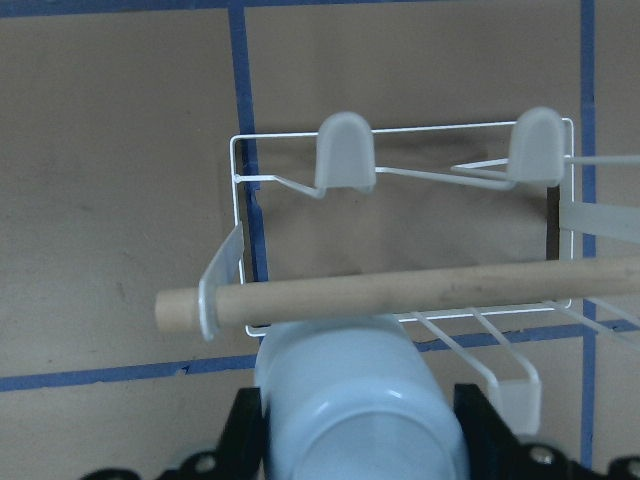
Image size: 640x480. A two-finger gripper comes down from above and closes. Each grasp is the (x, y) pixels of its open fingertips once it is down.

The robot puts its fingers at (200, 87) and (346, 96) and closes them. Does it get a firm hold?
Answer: No

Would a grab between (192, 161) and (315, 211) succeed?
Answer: No

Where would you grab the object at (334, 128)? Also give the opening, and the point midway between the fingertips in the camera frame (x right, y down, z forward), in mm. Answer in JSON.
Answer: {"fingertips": [[284, 156], [388, 156]], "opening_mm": 41, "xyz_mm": [6, -33, 184]}

